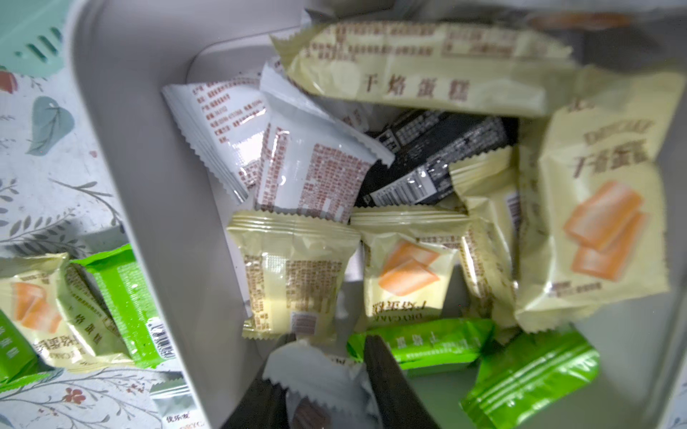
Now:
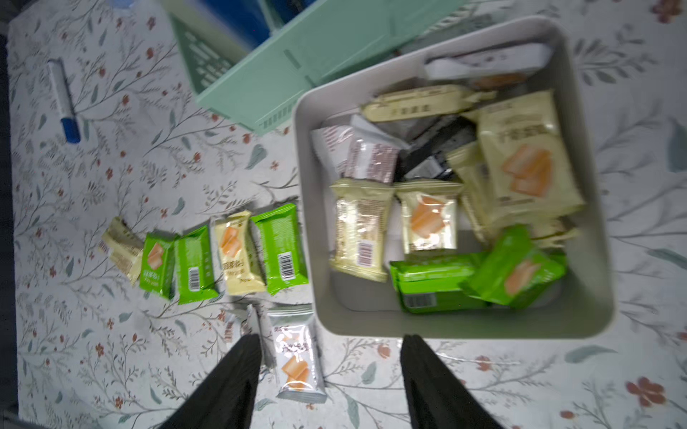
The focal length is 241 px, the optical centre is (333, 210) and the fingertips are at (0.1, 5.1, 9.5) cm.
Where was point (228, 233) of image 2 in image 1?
[26, 295]
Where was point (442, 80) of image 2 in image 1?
[483, 5]
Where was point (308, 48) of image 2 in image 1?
out of view
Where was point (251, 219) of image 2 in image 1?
[74, 264]
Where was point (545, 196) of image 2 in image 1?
[619, 279]
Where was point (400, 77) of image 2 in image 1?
out of view
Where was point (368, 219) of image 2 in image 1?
[309, 284]
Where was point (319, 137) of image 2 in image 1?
[189, 105]
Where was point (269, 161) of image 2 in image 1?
[85, 140]
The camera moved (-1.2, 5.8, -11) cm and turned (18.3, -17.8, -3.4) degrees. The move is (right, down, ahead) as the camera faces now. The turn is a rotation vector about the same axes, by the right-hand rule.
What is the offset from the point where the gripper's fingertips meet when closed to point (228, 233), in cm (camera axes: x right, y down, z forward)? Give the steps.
Same point in image 1: (26, 295)
Lens distortion: small
Without the rotation = (26, 295) rotated by (-18.3, 17.8, 3.4) degrees = (139, 340)
Parallax in y = 340 − 233 = 107 px
Pixels from centre = 340 − 210 = 130 px
Depth = (focal length × move down − pixels from centre × move ahead) / parallax = (241 × 5.8 − 130 × (-11)) / 107 = (1397.8 − (-1430)) / 107 = 2827.8 / 107 = 26.4 cm
Right of the camera ≈ -11.4 cm
Down from the camera ≈ 2.4 cm
From the fingertips = (right, down, depth) − fingertips = (-11.4, 2.4, 26.4) − (0.1, 5.1, 9.5) = (-11.5, -2.7, 16.9) cm
Between the fingers? no
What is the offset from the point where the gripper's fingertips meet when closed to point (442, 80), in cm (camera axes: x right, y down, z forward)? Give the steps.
Same point in image 1: (483, 5)
Lens distortion: small
Without the rotation = (483, 5) rotated by (-18.3, 17.8, 3.4) degrees = (576, 89)
Parallax in x = 576 − 442 = 134 px
Pixels from centre = 576 − 333 = 243 px
Depth = (focal length × move right − pixels from centre × move ahead) / parallax = (241 × (-1.2) − 243 × (-11)) / 134 = (-289.2 − (-2673)) / 134 = 2383.8 / 134 = 17.8 cm
Right of the camera ≈ 8.1 cm
Down from the camera ≈ -8.9 cm
From the fingertips = (right, down, depth) − fingertips = (8.1, -8.9, 17.8) − (0.1, 5.1, 9.5) = (8.0, -14.0, 8.3) cm
Between the fingers? no
